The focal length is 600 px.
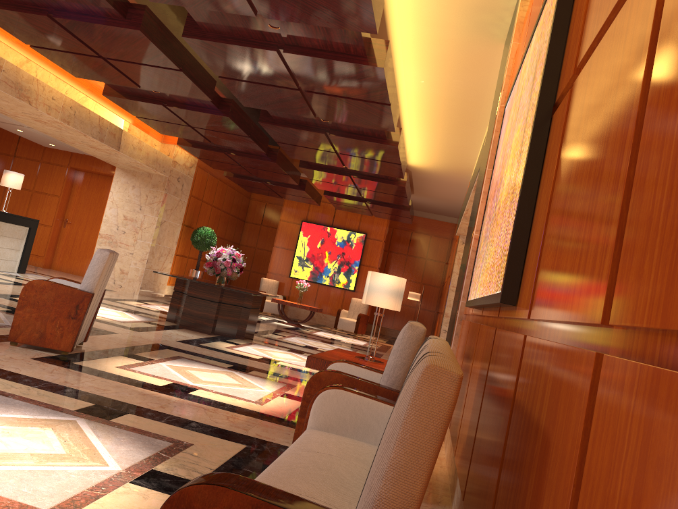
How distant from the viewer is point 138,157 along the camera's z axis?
12.1 metres

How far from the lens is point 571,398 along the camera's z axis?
1168mm

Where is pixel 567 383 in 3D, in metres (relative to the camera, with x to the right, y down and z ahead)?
(0.46, 0.26, 1.22)

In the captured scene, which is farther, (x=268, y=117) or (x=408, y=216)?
(x=408, y=216)

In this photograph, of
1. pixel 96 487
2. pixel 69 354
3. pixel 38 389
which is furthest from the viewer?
pixel 69 354

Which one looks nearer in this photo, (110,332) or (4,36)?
(110,332)

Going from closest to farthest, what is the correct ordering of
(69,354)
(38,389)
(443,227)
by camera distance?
(38,389)
(69,354)
(443,227)

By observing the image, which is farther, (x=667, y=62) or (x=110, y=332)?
(x=110, y=332)

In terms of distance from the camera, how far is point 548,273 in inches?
65.5

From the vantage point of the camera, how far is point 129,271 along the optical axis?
13434 mm

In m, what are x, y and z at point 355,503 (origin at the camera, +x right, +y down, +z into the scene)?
(0.05, 0.81, 1.99)

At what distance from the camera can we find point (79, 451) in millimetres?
3007

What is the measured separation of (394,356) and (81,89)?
9.10 metres

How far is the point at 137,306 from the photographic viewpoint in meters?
10.8

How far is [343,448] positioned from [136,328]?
19.7ft

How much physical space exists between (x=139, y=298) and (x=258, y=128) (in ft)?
15.4

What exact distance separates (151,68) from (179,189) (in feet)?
22.7

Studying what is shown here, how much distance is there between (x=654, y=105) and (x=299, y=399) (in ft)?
16.2

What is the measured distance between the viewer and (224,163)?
43.8ft

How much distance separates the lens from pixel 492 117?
594 centimetres

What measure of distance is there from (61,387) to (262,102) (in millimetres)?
4898

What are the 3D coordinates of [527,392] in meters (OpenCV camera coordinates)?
(0.51, 0.37, 1.62)

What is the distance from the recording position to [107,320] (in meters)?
8.03
